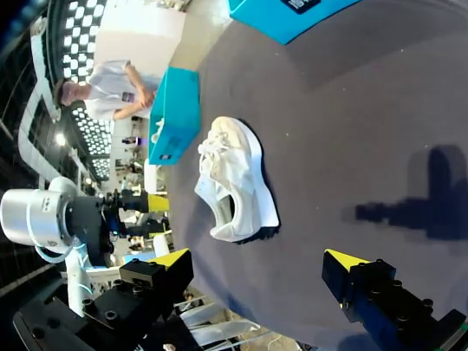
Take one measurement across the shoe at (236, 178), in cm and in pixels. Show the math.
Real size ≈ 14.2 cm
Edge pixels: (195, 188), (263, 172)
Size in pixels = √((263 - 195)² + (188 - 172)²) = 70 px
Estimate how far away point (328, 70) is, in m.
0.24
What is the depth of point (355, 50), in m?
0.20
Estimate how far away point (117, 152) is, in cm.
624.6
